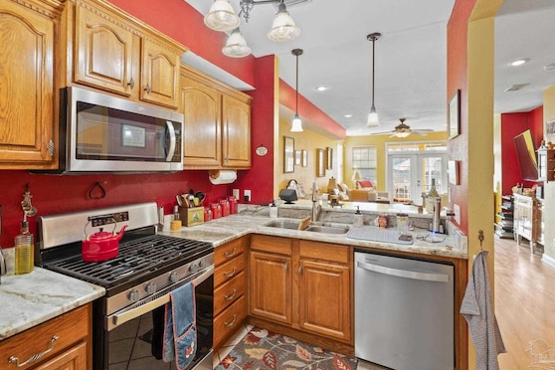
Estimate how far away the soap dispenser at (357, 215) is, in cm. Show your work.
Endpoints: (358, 205), (357, 226)
Physical size ≈ 19.7 cm
Size in the image = √((358 − 357)² + (226 − 205)²) = 21 px
Focal length ≈ 280 px
Depth = focal length × physical size ÷ size in the image = 280 × 19.7 ÷ 21 = 262.7 cm
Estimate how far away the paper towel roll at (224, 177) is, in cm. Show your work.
Endpoints: (208, 177), (237, 176)
Physical size ≈ 29.5 cm
Size in the image = √((237 − 208)² + (177 − 176)²) = 29 px
Depth = focal length × physical size ÷ size in the image = 280 × 29.5 ÷ 29 = 284.8 cm
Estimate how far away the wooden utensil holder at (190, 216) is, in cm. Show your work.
Endpoints: (179, 216), (205, 216)
Physical size ≈ 23.0 cm
Size in the image = 205 − 179 = 26 px
Depth = focal length × physical size ÷ size in the image = 280 × 23.0 ÷ 26 = 247.7 cm
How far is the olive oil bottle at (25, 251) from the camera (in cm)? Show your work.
Endpoints: (24, 220), (23, 274)
Physical size ≈ 27.0 cm
Size in the image = √((24 − 23)² + (274 − 220)²) = 54 px
Depth = focal length × physical size ÷ size in the image = 280 × 27.0 ÷ 54 = 140.0 cm
